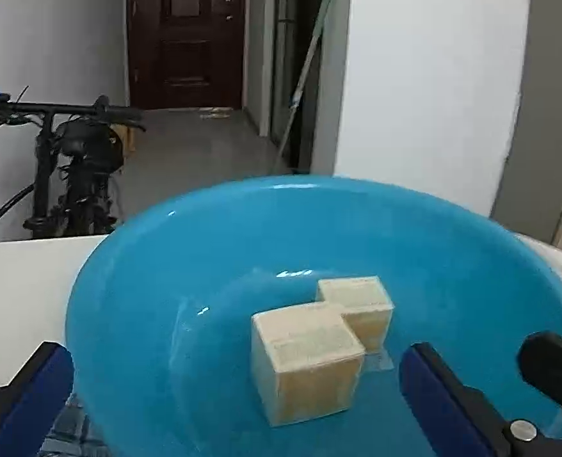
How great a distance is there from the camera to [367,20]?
51.93 inches

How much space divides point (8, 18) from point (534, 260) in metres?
1.577

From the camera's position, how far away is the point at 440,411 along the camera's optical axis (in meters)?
0.086

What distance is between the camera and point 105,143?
1.244 meters

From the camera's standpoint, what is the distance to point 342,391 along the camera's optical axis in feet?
0.797

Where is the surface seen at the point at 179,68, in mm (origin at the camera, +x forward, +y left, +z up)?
(3658, 998, 1635)

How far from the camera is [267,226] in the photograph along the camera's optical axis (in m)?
0.370

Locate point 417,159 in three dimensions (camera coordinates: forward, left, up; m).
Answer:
(1.650, -0.609, 0.301)

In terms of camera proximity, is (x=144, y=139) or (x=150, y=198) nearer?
(x=150, y=198)

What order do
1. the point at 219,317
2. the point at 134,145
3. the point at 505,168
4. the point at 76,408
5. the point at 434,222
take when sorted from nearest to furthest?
the point at 76,408
the point at 219,317
the point at 434,222
the point at 505,168
the point at 134,145

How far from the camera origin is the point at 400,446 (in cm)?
23.2

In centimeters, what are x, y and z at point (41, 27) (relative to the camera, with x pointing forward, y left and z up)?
(132.6, 102.4, 90.2)

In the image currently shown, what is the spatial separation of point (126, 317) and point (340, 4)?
1517 millimetres

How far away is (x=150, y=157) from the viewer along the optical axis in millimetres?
2807

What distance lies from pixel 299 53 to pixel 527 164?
1582 millimetres

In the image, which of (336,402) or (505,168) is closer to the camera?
(336,402)

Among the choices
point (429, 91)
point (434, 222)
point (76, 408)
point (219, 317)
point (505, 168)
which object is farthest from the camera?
point (505, 168)

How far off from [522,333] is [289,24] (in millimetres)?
2734

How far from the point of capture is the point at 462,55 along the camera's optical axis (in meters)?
1.441

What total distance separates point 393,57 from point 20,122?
1.321 meters

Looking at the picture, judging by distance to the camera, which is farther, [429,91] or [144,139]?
[144,139]

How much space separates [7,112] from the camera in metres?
0.597

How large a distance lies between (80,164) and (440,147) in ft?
4.810
